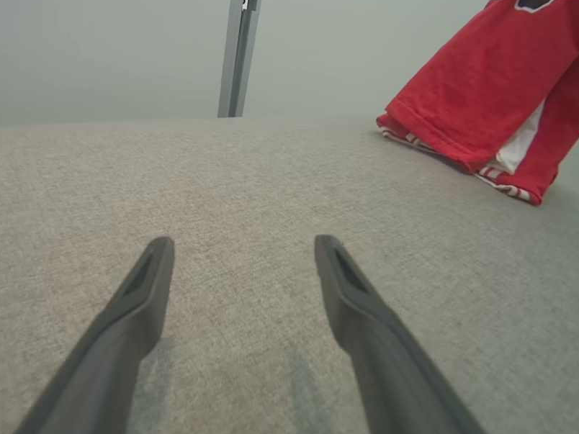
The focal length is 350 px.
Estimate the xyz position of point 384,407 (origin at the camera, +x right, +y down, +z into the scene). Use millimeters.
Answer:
(17, 33, 66)

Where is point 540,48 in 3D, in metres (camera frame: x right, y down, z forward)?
(0.222, -0.150, 0.326)

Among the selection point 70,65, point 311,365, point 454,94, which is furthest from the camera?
point 70,65

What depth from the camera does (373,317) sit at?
0.079 meters

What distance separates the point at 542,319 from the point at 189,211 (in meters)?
0.192

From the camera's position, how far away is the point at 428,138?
38.9cm

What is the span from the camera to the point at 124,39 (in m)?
0.523

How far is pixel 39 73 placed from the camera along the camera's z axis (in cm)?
46.9

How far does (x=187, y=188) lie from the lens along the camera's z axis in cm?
21.4

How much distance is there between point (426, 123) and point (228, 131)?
0.210 metres

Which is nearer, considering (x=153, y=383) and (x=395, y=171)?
(x=153, y=383)

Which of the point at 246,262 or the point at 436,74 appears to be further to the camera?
the point at 436,74

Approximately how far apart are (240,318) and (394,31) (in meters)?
0.974

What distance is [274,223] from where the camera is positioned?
20.1cm

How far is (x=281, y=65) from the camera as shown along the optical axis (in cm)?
77.1

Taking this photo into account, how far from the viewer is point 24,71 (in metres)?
0.455

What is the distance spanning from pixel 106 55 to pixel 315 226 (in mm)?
505

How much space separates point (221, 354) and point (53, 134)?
23.8 cm

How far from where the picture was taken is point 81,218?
16.6cm

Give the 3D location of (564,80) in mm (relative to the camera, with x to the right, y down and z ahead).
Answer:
(252, -126, 341)

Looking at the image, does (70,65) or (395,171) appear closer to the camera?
(395,171)

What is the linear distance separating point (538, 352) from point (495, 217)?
0.135 meters

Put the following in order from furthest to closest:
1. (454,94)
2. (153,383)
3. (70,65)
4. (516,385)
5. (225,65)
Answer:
(225,65) > (70,65) > (454,94) > (516,385) > (153,383)
